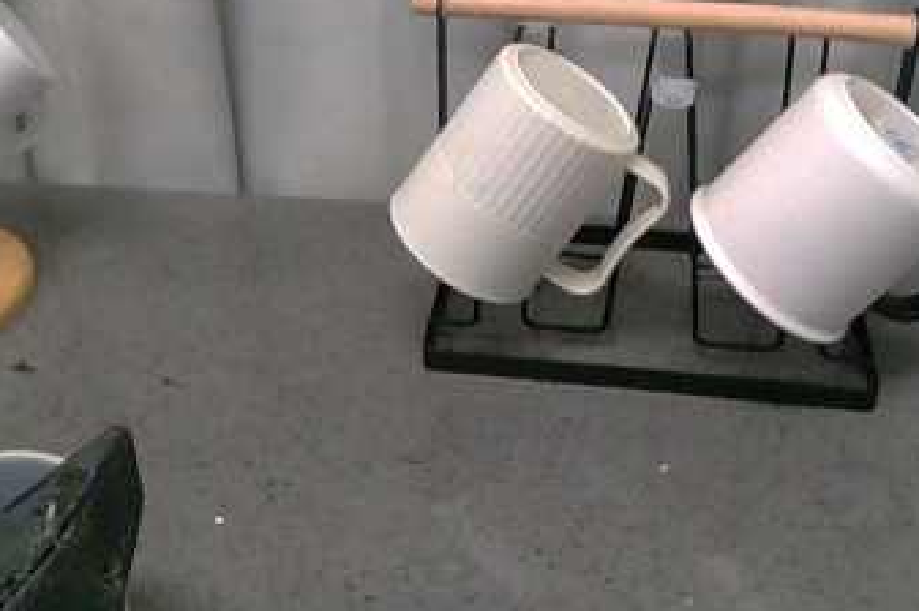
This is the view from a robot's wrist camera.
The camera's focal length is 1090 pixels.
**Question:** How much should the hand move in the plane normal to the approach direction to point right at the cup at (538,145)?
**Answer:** right 1.7 centimetres, down 13.7 centimetres

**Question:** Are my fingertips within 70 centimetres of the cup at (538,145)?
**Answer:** yes

